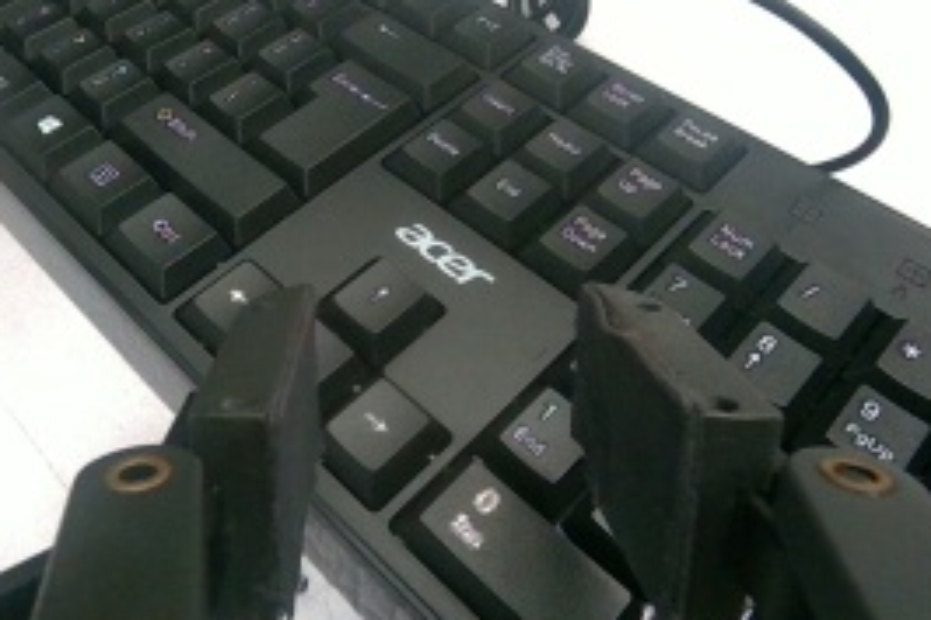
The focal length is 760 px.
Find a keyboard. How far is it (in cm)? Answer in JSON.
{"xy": [253, 106], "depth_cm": 17.7}
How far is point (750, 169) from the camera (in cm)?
16.6
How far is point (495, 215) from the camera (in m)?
0.156
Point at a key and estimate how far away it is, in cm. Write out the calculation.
Pixel: (491, 548)
Edge pixels: (484, 617), (560, 534)
Size in the image = sqrt((560 - 484)^2 + (617 - 534)^2) = 113 px
Physical size ≈ 1.7 cm
Depth = focal length * physical size / size in the image = 760 * 1.7 / 113 = 11.4 cm
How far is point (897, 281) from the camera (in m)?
0.147
